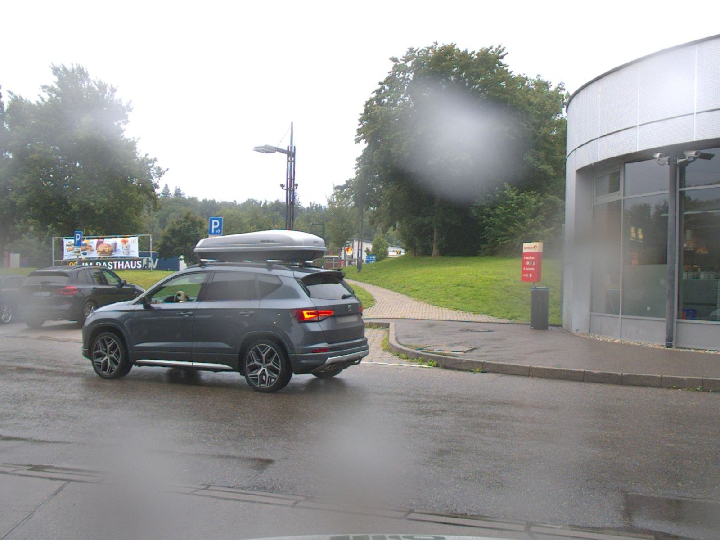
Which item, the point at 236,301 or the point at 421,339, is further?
the point at 421,339

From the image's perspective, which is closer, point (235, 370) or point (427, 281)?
point (235, 370)

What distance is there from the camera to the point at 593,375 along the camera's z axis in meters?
10.3

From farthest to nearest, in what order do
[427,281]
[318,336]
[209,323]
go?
[427,281] > [209,323] > [318,336]

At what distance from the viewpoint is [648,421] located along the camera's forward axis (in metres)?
7.68

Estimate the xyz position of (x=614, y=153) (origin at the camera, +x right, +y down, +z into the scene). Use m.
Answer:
(5.30, -2.32, 15.19)

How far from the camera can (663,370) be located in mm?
10318

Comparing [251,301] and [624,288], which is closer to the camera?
[251,301]

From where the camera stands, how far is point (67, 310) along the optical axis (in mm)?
19272

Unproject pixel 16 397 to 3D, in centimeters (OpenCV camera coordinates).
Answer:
(-408, 145, 859)

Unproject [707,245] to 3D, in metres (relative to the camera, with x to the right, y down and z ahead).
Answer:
(8.90, -0.59, 18.75)

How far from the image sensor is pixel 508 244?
42.0m

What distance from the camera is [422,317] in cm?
2045

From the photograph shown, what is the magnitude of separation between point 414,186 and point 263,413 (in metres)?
38.4

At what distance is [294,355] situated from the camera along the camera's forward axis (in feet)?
29.6

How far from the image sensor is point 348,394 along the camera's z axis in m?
9.05

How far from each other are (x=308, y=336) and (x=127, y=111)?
5041cm

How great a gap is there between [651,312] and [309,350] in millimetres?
8803

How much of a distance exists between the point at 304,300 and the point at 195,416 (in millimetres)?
2045

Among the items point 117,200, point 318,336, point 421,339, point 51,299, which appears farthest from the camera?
point 117,200

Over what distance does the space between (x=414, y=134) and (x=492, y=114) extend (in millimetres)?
7367

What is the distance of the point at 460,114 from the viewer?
41.7 meters

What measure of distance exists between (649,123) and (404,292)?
1735cm
